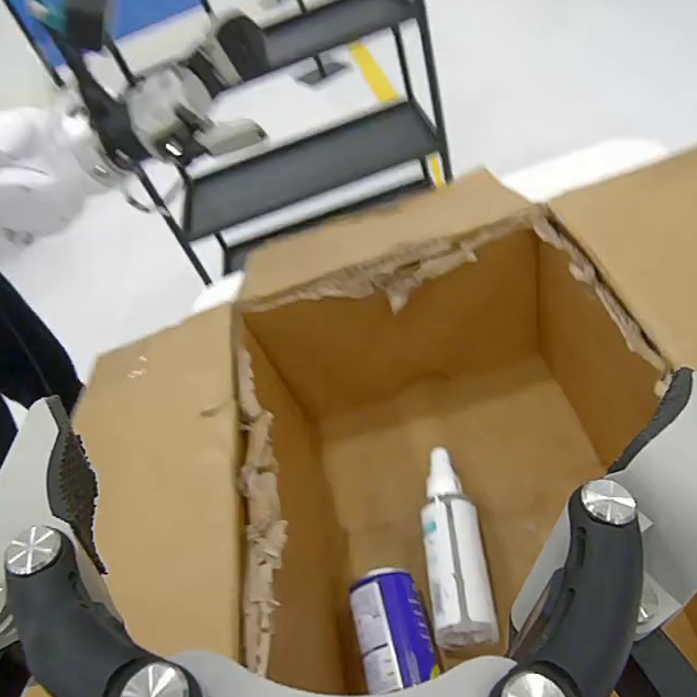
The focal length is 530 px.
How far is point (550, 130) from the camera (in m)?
1.869
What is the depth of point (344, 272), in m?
0.375
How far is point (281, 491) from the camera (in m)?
0.314
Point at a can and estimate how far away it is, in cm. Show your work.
Pixel: (385, 625)
Opposite edges: (357, 636), (427, 622)
Size in the image = √((427 - 357)² + (636 - 622)²) = 71 px
True size ≈ 4.4 cm
Distance = focal length × true size / size in the image = 530 × 4.4 / 71 = 32.8 cm
